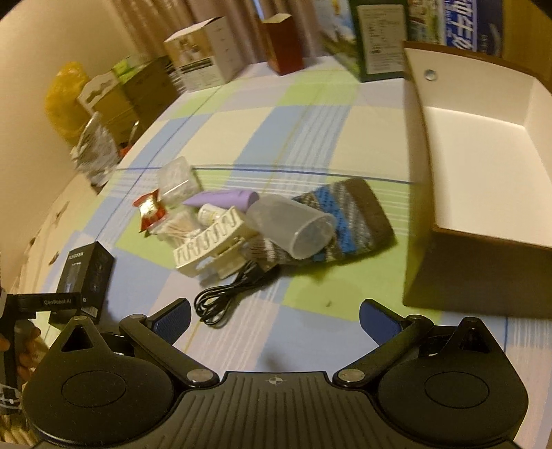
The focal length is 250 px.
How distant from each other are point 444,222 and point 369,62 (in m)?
0.35

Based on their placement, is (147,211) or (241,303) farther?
(147,211)

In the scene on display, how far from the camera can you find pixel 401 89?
15.04 inches

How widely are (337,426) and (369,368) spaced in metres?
0.02

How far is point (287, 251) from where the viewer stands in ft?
0.70

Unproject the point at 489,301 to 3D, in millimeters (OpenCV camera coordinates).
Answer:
(166, 48, 146)

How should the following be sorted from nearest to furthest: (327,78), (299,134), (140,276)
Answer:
(140,276)
(299,134)
(327,78)

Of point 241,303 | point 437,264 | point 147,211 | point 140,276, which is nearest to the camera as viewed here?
point 437,264

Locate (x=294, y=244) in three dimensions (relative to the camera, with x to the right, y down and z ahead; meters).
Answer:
(0.015, 0.004, 0.206)

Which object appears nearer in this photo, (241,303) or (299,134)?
(241,303)

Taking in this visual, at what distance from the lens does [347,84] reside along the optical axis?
1.413ft

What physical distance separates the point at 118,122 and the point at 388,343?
1.40 m

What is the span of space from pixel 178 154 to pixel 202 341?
0.35m

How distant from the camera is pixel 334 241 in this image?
23.4 centimetres

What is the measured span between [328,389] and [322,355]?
0.525 ft

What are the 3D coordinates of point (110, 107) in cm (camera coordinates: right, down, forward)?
(-81.1, -64.9, 95.5)

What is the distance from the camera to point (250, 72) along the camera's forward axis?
0.59m

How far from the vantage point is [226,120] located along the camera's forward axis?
463mm

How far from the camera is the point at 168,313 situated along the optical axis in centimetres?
10.0

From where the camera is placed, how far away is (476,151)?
261 millimetres

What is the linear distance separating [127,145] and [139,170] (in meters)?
0.84

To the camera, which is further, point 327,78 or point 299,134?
point 327,78

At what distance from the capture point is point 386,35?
0.33 metres
